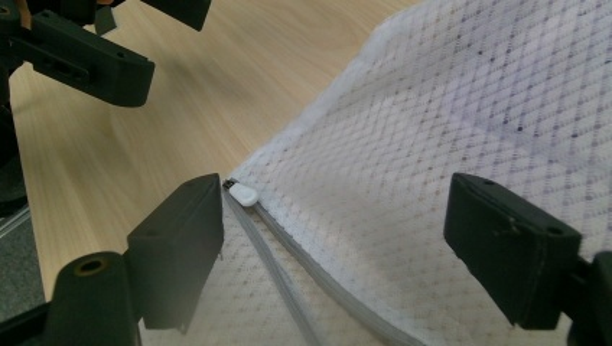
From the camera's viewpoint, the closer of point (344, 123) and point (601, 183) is point (601, 183).
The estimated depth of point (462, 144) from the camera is 146 mm.
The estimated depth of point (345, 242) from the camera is 150 mm.
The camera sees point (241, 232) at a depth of 167 mm.
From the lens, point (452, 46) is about 157 mm away.
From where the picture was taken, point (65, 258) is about 193 mm away.
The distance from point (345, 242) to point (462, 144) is 72 mm.
